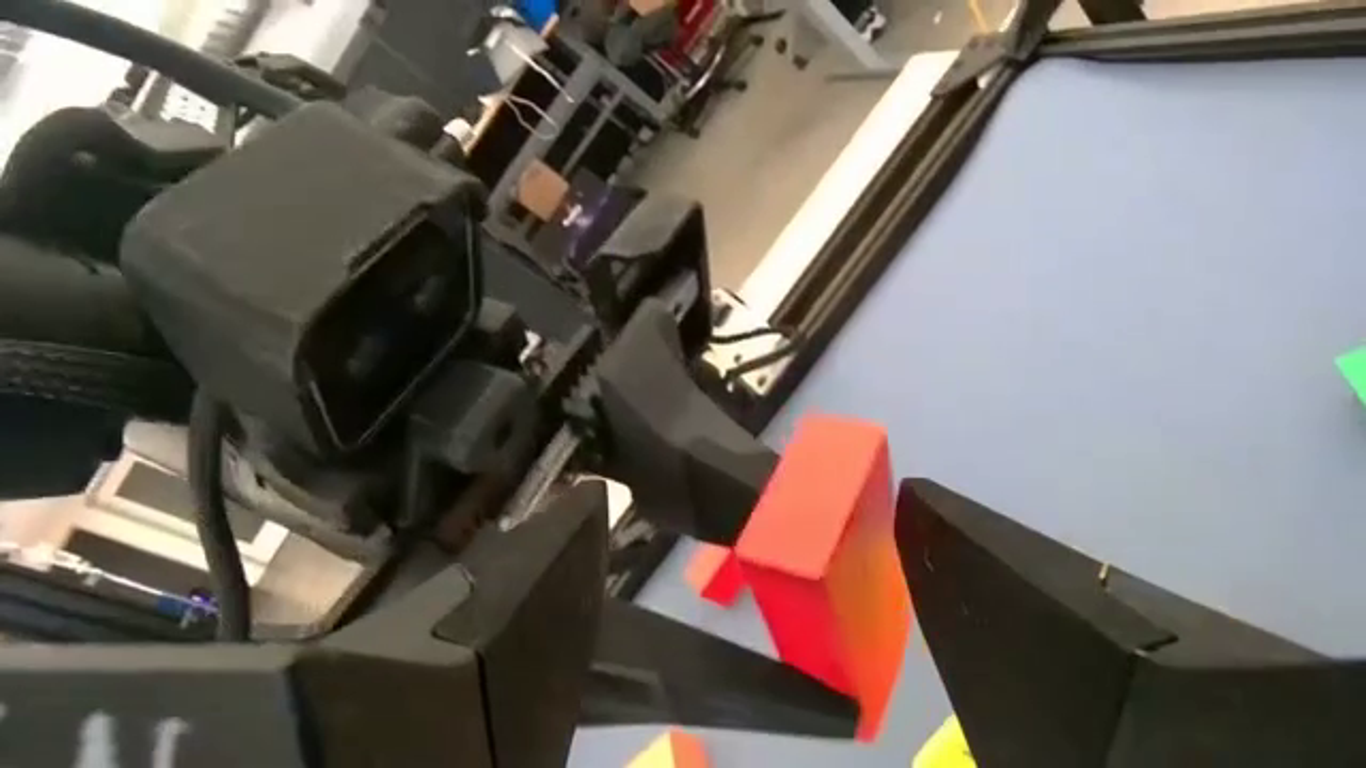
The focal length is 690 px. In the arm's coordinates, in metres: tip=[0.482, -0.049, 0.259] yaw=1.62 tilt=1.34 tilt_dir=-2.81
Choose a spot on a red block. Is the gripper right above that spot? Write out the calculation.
Red block: at (822, 542)
Spot straight below the gripper: (761, 511)
Error right in the image ≈ 0.008 m
Error up in the image ≈ -0.008 m
Image right, in the arm's axes = (cos(yaw), sin(yaw)) = (cos(1.62), sin(1.62)) = (-0.049, 0.999)
Image up, in the arm's axes = (-sin(yaw), cos(yaw)) = (-0.999, -0.049)
Move = error right × image right + error up × image up = 0.008 × (-0.049, 0.999) + (-0.008) × (-0.999, -0.049) = (0.008, 0.008) m
New position = tip + move = (0.482, -0.049) + (0.008, 0.008) = (0.490, -0.041) m
Length of the move = √(0.008² + 0.008²) = 0.011 m
Lined up (within 0.02 m)? 0.011 < 0.02, so yes
